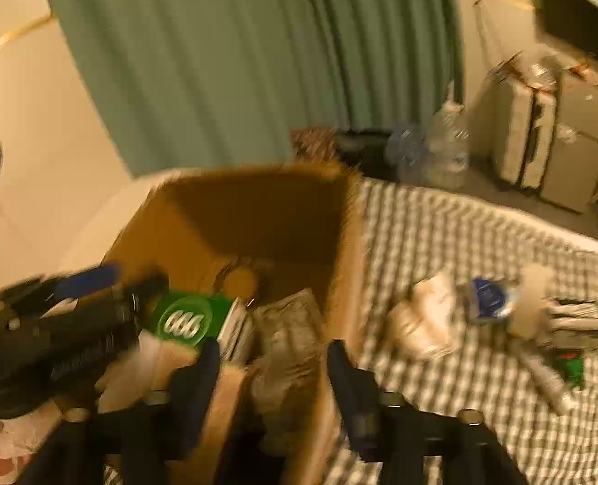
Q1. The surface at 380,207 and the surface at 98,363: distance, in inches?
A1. 14.3

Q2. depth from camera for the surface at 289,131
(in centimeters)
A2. 129.9

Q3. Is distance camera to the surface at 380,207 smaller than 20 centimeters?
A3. no

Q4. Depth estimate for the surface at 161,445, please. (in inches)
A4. 2.2

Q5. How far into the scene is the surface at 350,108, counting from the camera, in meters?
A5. 1.794

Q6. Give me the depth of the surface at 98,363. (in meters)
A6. 0.090

